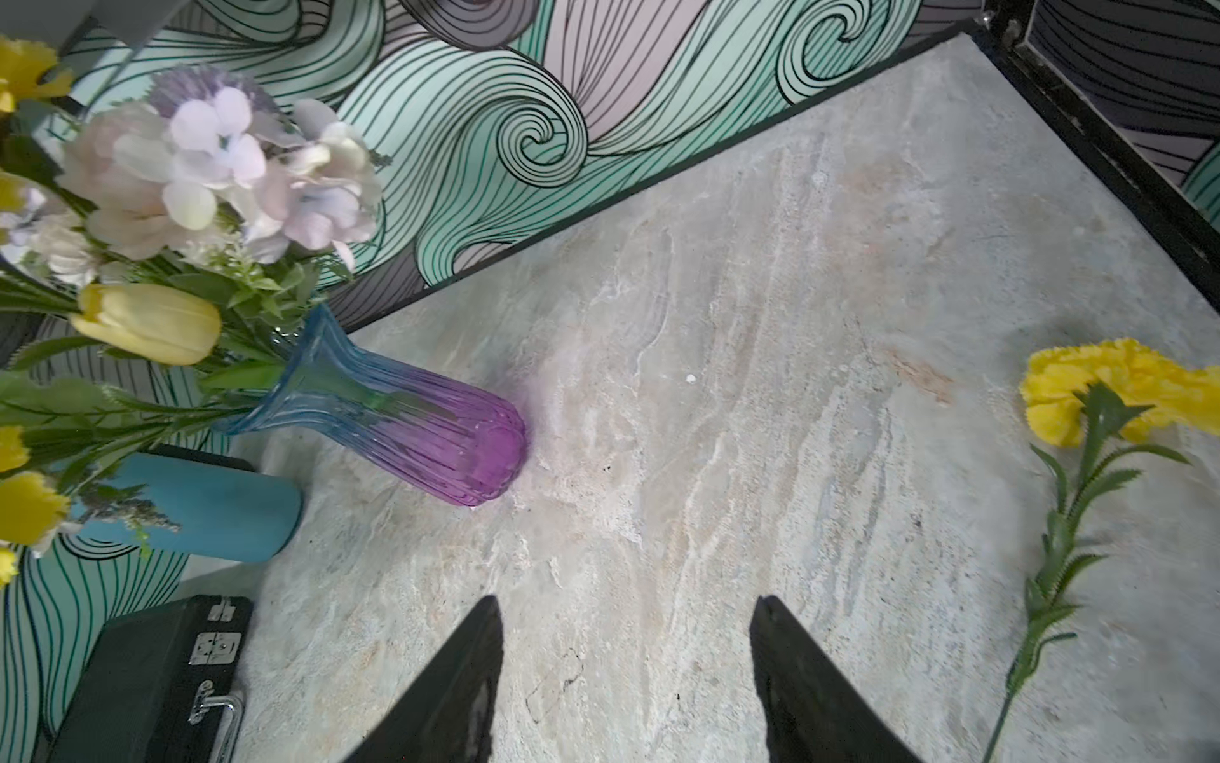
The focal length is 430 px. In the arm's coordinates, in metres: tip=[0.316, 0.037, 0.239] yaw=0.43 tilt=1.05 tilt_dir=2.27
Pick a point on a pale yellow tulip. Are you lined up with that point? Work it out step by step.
Pale yellow tulip: at (149, 323)
Going straight down, the gripper lands at: (778, 639)
Error right in the picture ≈ -0.203 m
Error up in the picture ≈ 0.106 m
Picture right, in the arm's axes = (cos(yaw), sin(yaw)) = (cos(0.43), sin(0.43)) = (0.909, 0.417)
Picture up, in the arm's axes = (-sin(yaw), cos(yaw)) = (-0.417, 0.909)
Move = error right · picture right + error up · picture up = -0.203 · (0.909, 0.417) + 0.106 · (-0.417, 0.909) = (-0.229, 0.012) m
New position = tip + move = (0.316, 0.037) + (-0.229, 0.012) = (0.087, 0.049) m
Length of the move = √((-0.229)² + 0.012²) = 0.229 m
Lined up (within 0.02 m)? 0.229 ≥ 0.02, so no
